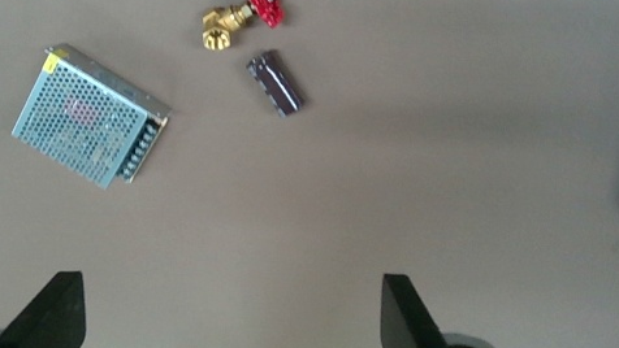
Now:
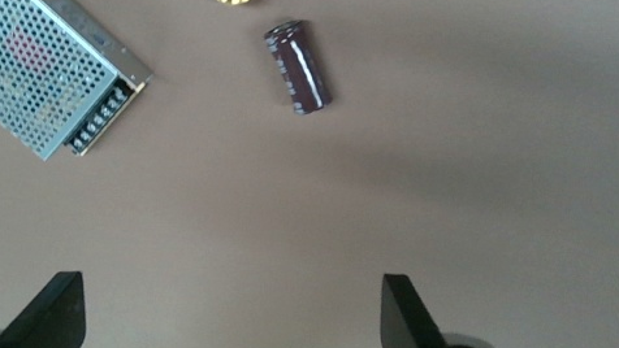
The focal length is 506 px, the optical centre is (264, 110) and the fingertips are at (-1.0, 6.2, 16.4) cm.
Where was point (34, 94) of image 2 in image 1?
[90, 141]
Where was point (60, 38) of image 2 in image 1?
[102, 97]
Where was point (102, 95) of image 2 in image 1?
[138, 132]
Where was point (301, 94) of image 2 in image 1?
[281, 103]
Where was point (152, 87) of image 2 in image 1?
[173, 120]
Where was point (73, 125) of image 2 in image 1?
[121, 158]
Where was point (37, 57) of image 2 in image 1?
[88, 114]
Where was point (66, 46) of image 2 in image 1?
[108, 101]
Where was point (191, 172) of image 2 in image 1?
[214, 177]
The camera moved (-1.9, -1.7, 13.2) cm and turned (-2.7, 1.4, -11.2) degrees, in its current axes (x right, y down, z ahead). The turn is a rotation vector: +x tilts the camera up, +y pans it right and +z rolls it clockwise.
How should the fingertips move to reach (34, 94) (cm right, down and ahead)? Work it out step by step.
In image 1: (90, 141)
Lens distortion: small
Corrected for the turn = (90, 141) rotated by (2.7, -1.4, 11.2) degrees = (76, 82)
Shift in x = 76 − 34 = 42 px
Pixels from centre = 76 − 264 = -188 px
Depth = (focal length × move right − pixels from centre × move ahead) ÷ shift = (506 × (-1.9) − (-188) × 13.2) ÷ 42 = (-961.4 − (-2481.6)) ÷ 42 = 1520.2 ÷ 42 = 36.2 cm
Right of the camera ≈ -16.6 cm
Down from the camera ≈ -1.2 cm
From the fingertips = (right, down, depth) − fingertips = (-16.6, -1.2, 36.2) − (-1.0, 6.2, 16.4) = (-15.6, -7.4, 19.8) cm
Would closing now pinch that exact spot? no
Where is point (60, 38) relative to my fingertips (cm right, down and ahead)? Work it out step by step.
In image 1: (102, 97)
Lens distortion: small
Corrected for the turn = (102, 97) rotated by (2.7, -1.4, 11.2) degrees = (96, 40)
Shift in x = 96 − 60 = 36 px
Pixels from centre = 96 − 264 = -168 px
Depth = (focal length × move right − pixels from centre × move ahead) ÷ shift = (506 × (-1.9) − (-168) × 13.2) ÷ 36 = (-961.4 − (-2217.6)) ÷ 36 = 1256.2 ÷ 36 = 34.9 cm
Right of the camera = (x − centre x) × depth ÷ focal length = (60 − 264) × 34.9 ÷ 506 = -14.1 cm
Down from the camera = (y − centre y) × depth ÷ focal length = (38 − 110) × 34.9 ÷ 506 = -5.0 cm
From the fingertips = (right, down, depth) − fingertips = (-14.1, -5.0, 34.9) − (-1.0, 6.2, 16.4) = (-13.1, -11.2, 18.5) cm
Would closing now pinch that exact spot? no
